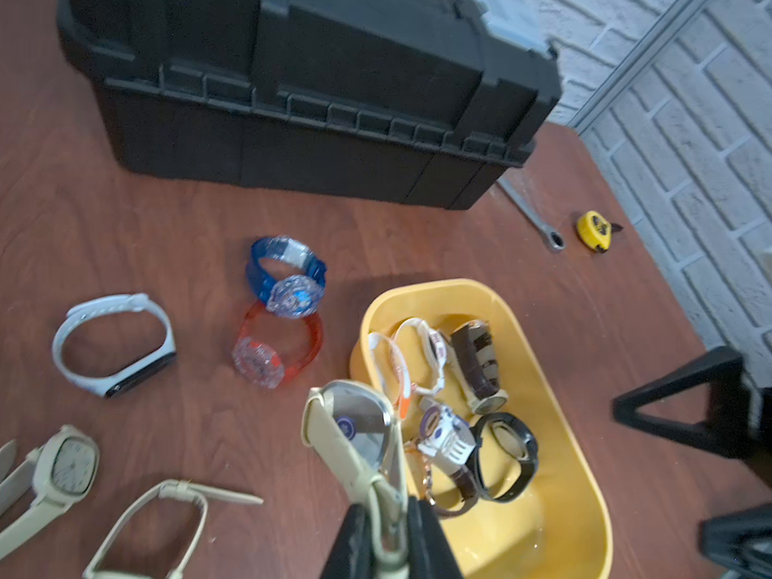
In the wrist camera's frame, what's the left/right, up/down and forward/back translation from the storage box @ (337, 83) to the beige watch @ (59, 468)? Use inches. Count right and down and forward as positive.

-5.3, 9.4, -3.3

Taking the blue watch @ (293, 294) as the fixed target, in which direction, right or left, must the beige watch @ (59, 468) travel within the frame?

right

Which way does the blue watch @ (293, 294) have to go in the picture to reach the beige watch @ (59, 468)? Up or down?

down

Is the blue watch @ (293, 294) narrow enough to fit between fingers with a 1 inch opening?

no

